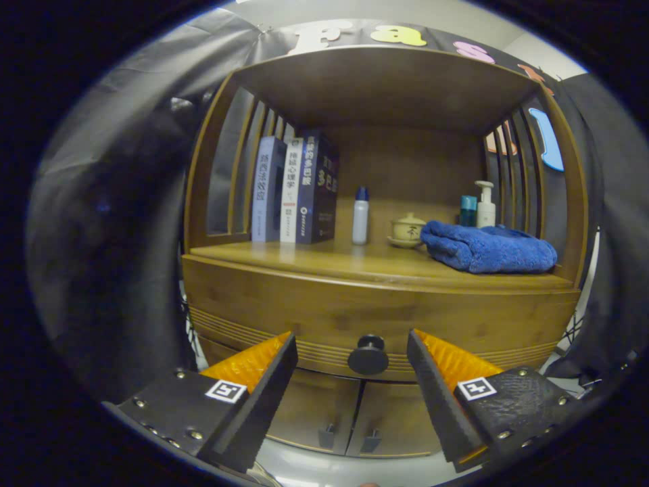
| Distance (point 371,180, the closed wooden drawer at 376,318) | 45.2 centimeters. |
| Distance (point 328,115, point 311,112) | 4.8 centimeters. |
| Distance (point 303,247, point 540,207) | 42.0 centimeters. |
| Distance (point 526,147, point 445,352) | 45.2 centimeters. |
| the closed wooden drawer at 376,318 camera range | 20.2 centimeters. |
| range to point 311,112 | 48.1 centimeters. |
